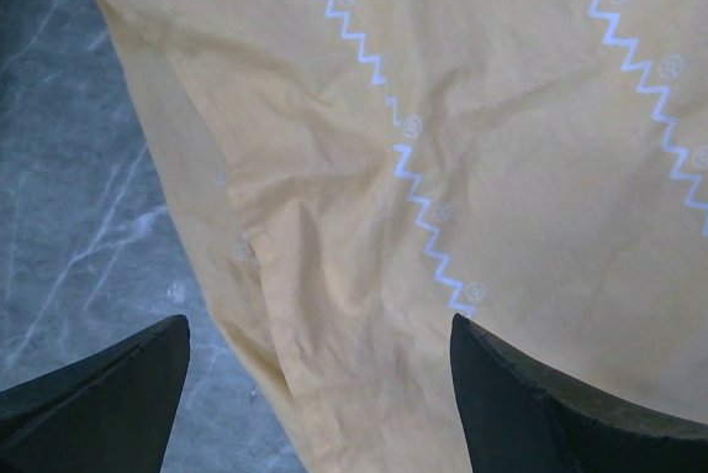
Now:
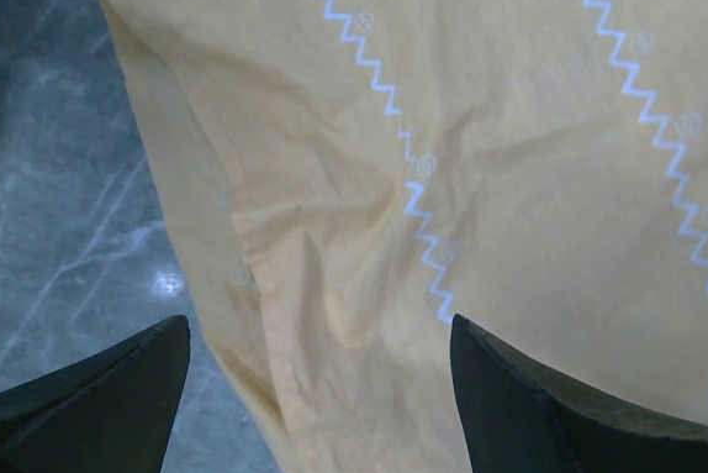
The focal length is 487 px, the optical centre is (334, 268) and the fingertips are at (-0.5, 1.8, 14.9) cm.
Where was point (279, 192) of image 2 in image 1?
[272, 165]
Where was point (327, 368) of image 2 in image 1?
[328, 334]
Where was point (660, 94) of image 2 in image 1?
[642, 41]
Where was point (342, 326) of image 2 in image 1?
[341, 293]
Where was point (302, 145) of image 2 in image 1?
[293, 119]
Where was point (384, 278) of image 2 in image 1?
[379, 243]
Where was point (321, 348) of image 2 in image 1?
[321, 315]
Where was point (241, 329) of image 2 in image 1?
[244, 303]
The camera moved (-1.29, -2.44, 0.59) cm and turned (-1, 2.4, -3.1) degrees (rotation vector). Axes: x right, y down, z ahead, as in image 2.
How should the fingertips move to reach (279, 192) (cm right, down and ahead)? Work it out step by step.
Match in image 1: (272, 165)
Lens distortion: small
With the camera's turn undone = (272, 165) rotated by (1, -2.4, 3.1) degrees = (257, 152)
Parallax in y = 152 - 192 = -40 px
Pixels from centre = 152 - 268 = -116 px
Depth = (focal length × move down - pixels from centre × move ahead) / parallax = (487 × (-2.44) - (-116) × 0.59) / (-40) = (-1188.28 - (-68.44)) / (-40) = -1119.84 / (-40) = 28.0 cm
Right of the camera = (x - centre x) × depth / focal length = (279 - 334) × 28.0 / 487 = -3.2 cm
Down from the camera = (y - centre y) × depth / focal length = (192 - 268) × 28.0 / 487 = -4.4 cm
From the fingertips = (right, down, depth) - fingertips = (-3.2, -4.4, 28.0) - (-0.5, 1.8, 14.9) = (-2.7, -6.2, 13.1) cm
Between the fingers? no
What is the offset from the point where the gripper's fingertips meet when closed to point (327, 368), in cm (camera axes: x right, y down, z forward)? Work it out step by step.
Match in image 1: (328, 334)
Lens distortion: small
With the camera's turn undone = (328, 334) rotated by (1, -2.4, 3.1) degrees = (304, 324)
Parallax in y = 324 - 368 = -44 px
Pixels from centre = 324 - 268 = 56 px
Depth = (focal length × move down - pixels from centre × move ahead) / parallax = (487 × (-2.44) - 56 × 0.59) / (-44) = (-1188.28 - 33.04) / (-44) = -1221.32 / (-44) = 27.8 cm
Right of the camera = (x - centre x) × depth / focal length = (327 - 334) × 27.8 / 487 = -0.4 cm
Down from the camera = (y - centre y) × depth / focal length = (368 - 268) × 27.8 / 487 = 5.7 cm
From the fingertips = (right, down, depth) - fingertips = (-0.4, 5.7, 27.8) - (-0.5, 1.8, 14.9) = (0.1, 3.9, 12.9) cm
Between the fingers? no
